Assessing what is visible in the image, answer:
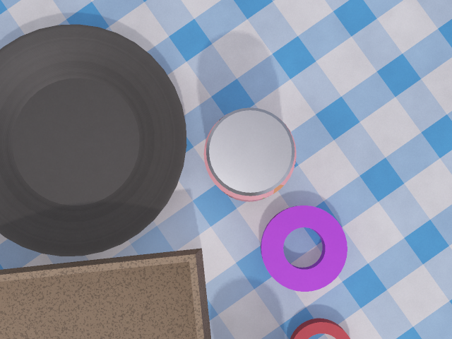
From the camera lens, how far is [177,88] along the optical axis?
55.7cm

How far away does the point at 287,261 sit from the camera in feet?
1.733

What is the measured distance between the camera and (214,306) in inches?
21.51

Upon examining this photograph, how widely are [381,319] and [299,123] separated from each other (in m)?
0.167

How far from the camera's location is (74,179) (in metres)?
0.551

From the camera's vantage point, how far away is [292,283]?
52.7 centimetres

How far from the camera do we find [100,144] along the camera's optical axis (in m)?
0.552

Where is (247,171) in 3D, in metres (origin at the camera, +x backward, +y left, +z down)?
(-0.440, -0.014, 0.001)

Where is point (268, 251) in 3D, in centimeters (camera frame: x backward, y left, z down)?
(-52.9, -3.2, 6.3)

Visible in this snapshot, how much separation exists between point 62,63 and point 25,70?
0.098 feet

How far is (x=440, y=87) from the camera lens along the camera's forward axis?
0.552m

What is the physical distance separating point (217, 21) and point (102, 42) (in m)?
0.093

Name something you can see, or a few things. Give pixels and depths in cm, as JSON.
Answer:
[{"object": "jar", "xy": [250, 154], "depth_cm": 44.0}]

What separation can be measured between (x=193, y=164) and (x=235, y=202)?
0.045 meters

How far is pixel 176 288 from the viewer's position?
1.788 feet
